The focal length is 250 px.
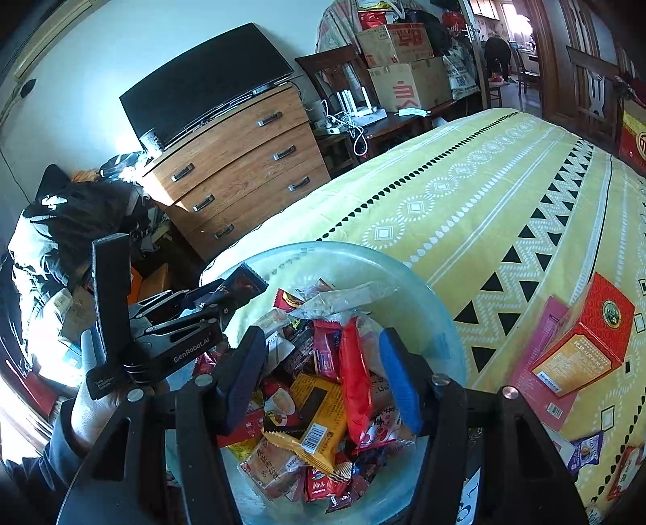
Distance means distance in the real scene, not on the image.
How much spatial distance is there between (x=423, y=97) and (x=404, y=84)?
0.134 metres

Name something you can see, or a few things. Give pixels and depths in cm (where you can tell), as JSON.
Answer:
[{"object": "wooden dresser", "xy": [242, 161], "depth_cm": 95.0}, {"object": "orange-red box", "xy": [586, 339]}, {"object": "clear glass bowl", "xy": [343, 248]}, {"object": "pink box", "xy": [541, 343]}, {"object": "long red packet", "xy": [355, 384], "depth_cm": 19.1}]

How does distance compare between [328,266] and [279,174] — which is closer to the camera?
[328,266]

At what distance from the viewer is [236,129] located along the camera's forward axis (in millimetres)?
855

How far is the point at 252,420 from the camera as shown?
0.682 feet

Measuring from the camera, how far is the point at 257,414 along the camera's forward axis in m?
0.212

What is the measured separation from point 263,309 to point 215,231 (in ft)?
2.786

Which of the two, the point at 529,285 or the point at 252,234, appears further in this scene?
the point at 252,234

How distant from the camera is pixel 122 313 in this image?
0.393 ft

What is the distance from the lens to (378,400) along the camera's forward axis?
0.624ft

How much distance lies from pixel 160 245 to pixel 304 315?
1.027 metres

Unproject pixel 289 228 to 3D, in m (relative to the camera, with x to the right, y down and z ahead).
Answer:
(-0.072, -0.092, 0.550)

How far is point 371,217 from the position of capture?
495 mm

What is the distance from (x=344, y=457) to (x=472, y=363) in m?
0.205

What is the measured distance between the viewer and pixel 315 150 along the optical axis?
1.079 meters

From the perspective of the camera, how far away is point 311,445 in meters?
0.169

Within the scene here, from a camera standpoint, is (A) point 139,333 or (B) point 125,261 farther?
(A) point 139,333

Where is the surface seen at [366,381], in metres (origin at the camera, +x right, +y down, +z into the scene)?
(0.038, 0.095, 0.191)
